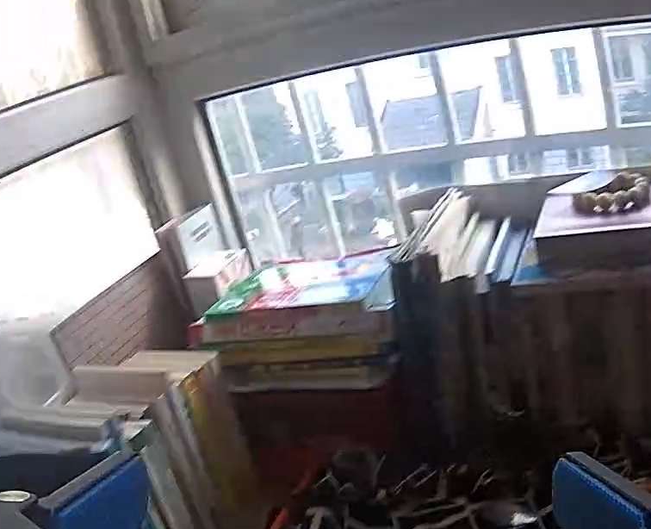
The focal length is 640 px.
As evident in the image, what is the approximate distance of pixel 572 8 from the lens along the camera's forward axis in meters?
0.691

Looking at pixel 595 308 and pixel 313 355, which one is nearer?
pixel 595 308

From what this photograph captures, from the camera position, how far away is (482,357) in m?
0.737

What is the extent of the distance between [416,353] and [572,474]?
2.031ft

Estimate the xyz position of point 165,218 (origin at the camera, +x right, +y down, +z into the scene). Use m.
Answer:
(-0.257, -0.076, 1.022)

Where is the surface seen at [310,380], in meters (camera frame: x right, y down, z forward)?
(-0.019, 0.141, 0.785)

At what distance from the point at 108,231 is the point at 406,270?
0.478 meters

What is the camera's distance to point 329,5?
803 millimetres

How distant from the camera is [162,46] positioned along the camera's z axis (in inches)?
36.84

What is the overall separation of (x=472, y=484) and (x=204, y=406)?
33.8cm

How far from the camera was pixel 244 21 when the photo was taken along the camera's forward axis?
866mm

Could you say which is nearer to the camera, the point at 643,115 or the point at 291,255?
the point at 643,115

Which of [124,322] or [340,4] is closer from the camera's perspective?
[340,4]

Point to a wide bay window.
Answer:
(531, 102)

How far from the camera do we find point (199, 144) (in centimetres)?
100.6

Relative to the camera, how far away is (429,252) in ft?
2.291

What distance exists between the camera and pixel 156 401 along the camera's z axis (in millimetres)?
708

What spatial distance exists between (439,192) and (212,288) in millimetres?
358
